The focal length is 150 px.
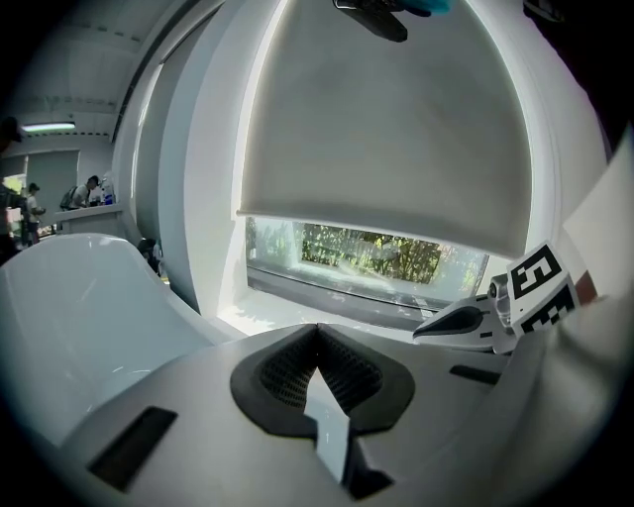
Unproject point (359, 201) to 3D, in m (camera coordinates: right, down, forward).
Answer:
(0.091, -0.109, 0.304)

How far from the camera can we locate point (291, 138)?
0.324m

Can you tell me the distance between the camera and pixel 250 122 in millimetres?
346

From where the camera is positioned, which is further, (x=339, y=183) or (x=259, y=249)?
(x=259, y=249)

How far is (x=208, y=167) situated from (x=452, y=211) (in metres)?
0.573

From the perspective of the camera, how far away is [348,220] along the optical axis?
0.317m

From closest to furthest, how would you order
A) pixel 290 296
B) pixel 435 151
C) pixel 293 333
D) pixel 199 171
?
pixel 293 333 < pixel 435 151 < pixel 199 171 < pixel 290 296

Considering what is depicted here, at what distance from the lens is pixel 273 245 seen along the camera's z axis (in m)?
0.812

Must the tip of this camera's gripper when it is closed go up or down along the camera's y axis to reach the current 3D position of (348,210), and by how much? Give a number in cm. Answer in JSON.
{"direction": "up", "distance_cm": 14.4}

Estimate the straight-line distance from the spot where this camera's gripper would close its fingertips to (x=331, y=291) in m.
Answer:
0.458

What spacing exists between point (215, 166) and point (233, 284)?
1.221 ft

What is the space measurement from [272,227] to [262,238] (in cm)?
9.9

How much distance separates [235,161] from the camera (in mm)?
366

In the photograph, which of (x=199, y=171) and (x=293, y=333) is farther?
(x=199, y=171)

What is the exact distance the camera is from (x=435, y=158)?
236mm

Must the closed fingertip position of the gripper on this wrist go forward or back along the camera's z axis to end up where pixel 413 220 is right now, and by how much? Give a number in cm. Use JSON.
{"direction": "forward", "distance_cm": 16.7}

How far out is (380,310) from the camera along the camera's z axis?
45.5 cm

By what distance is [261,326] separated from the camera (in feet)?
1.365

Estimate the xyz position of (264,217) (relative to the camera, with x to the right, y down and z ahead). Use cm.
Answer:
(-14.2, -9.6, 39.1)

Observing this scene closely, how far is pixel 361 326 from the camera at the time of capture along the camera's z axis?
0.446m

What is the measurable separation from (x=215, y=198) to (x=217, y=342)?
345 mm

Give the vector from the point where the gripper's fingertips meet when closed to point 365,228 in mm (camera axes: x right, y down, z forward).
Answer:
(94, -104, 196)

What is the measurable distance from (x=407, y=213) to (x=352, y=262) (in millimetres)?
485

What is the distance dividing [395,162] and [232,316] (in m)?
0.623

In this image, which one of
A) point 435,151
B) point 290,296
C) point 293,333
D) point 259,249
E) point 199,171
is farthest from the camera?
point 259,249

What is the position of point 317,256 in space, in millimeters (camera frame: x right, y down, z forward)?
(4, 26, 820)

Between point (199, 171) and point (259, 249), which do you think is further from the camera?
point (259, 249)
